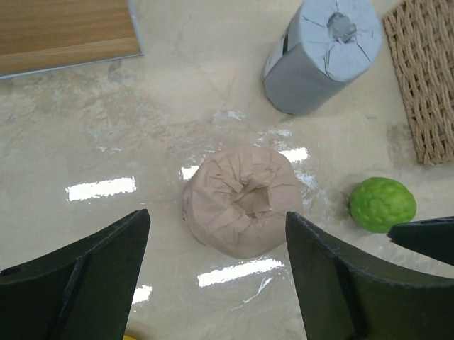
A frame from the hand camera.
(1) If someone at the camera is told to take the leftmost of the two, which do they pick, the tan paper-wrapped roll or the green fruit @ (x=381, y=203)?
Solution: The tan paper-wrapped roll
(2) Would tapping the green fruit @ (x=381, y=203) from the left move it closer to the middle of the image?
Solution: No
